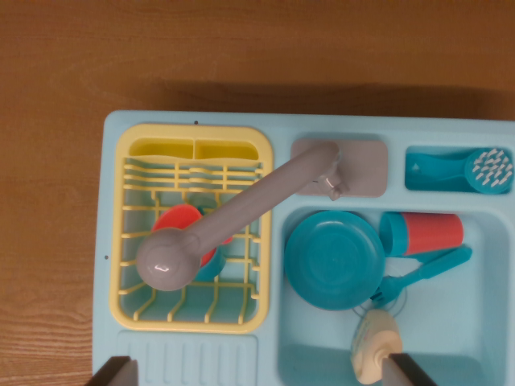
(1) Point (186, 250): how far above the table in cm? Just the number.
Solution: 29.5
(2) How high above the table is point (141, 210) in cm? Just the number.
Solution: 7.6
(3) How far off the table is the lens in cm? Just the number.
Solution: 53.9
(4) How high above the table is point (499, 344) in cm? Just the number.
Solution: 7.7
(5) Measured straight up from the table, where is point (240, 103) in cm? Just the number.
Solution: 0.0
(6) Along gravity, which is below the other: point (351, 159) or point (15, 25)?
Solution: point (15, 25)
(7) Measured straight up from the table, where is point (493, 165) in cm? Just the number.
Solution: 10.8
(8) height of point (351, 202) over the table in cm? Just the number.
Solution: 10.3
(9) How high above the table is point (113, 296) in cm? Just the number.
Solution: 11.3
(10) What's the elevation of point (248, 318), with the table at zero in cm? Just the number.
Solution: 10.0
